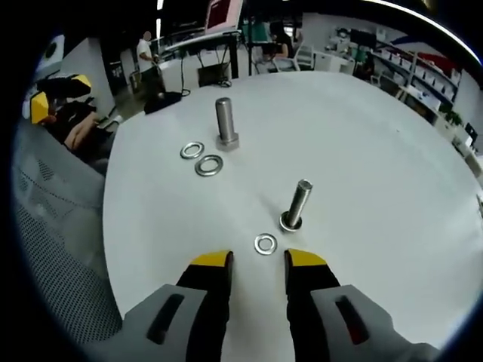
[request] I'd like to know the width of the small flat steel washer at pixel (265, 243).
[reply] Maybe 0.8 inches.
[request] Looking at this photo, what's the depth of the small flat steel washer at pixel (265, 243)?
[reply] Roughly 5.1 inches.
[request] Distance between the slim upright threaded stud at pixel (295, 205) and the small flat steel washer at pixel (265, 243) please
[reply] Around 1.9 inches, point to point.
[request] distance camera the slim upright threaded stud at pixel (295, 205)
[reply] Approximately 4.2 inches.
